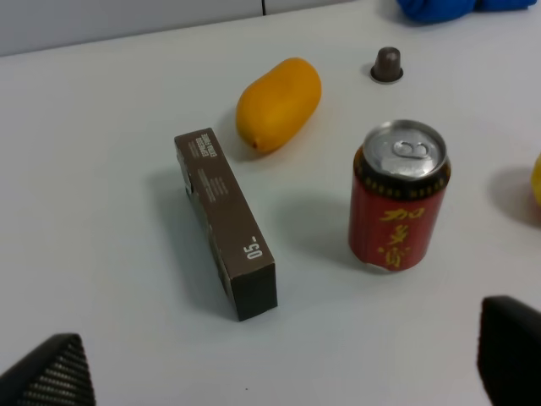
Verify: the spot at 396,253 has smaller depth from the camera than the can located at 399,197. Answer yes or no.
No.

quick check: the spot at 372,27 or the spot at 147,168 closer to cam?
The spot at 147,168.

Give the depth of the spot at 237,200 relative to the camera.
390 millimetres.

Say which is more distant from the camera: the spot at 325,151 or the spot at 124,323.
The spot at 325,151.

Based on this photo, what's the distance between the spot at 237,200 and the can located at 399,197?
122 millimetres.

